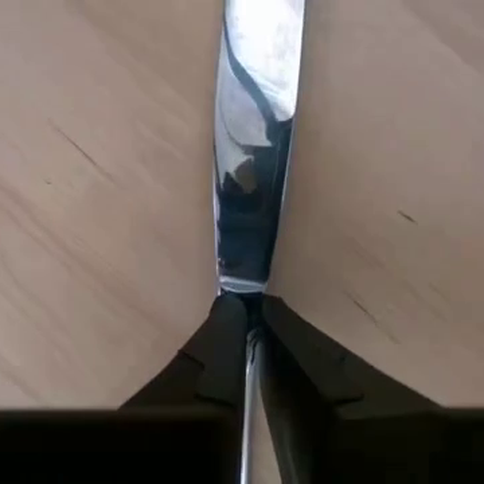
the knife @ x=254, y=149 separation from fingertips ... 4 centimeters.
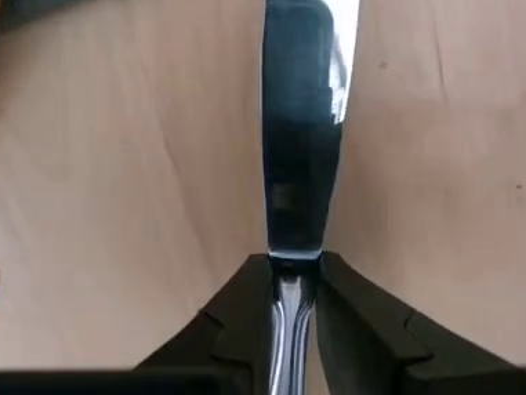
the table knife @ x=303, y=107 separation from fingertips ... 4 centimeters.
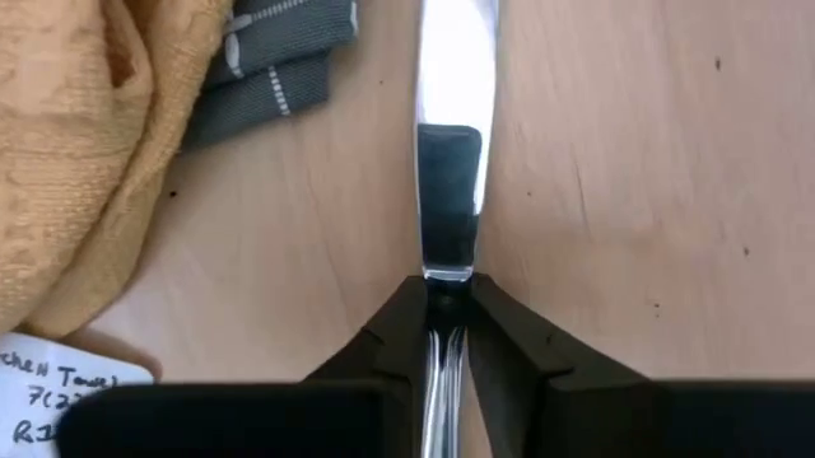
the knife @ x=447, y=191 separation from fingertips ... 3 centimeters.
